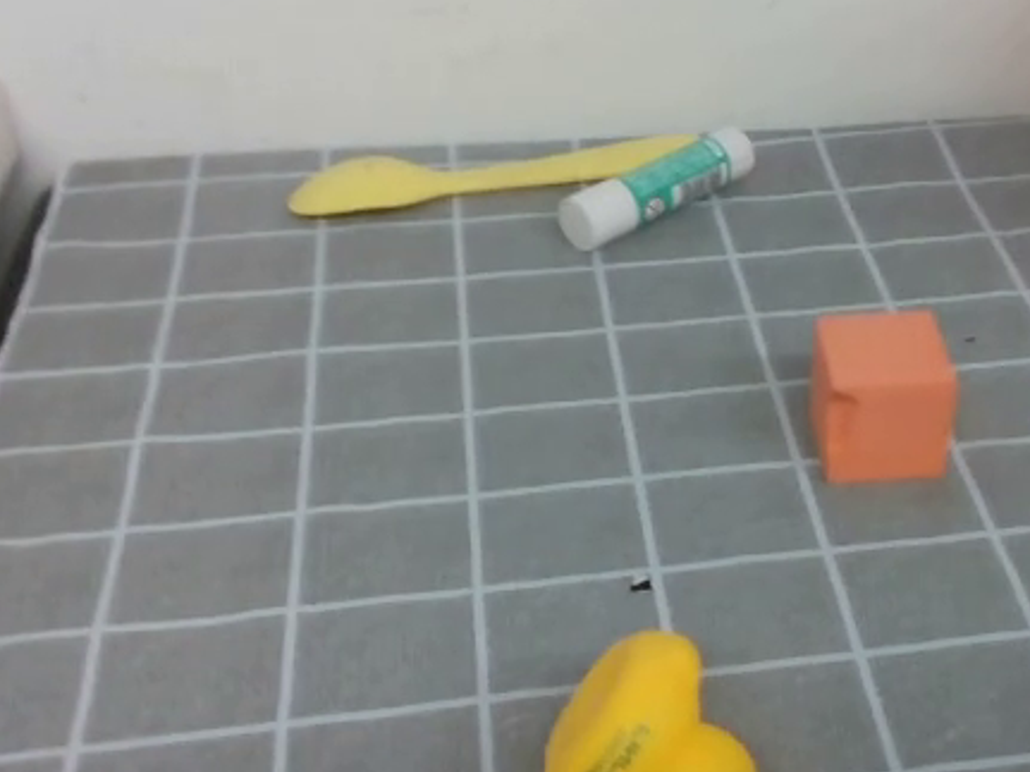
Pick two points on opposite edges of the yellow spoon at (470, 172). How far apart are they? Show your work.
Real span: about 14.6 cm
Opposite edges: (295, 192), (671, 151)
Apparent span = sqrt((671 - 295)^2 + (192 - 151)^2) = 378 px
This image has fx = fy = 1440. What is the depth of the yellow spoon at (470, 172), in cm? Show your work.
Depth = focal length * real span / apparent span = 1440 * 14.6 / 378 = 55.6 cm
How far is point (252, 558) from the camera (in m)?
0.414
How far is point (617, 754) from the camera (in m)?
0.312
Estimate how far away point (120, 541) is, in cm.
41.9
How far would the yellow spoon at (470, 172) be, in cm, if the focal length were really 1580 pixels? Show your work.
Depth = focal length * real span / apparent span = 1580 * 14.6 / 378 = 61.0 cm
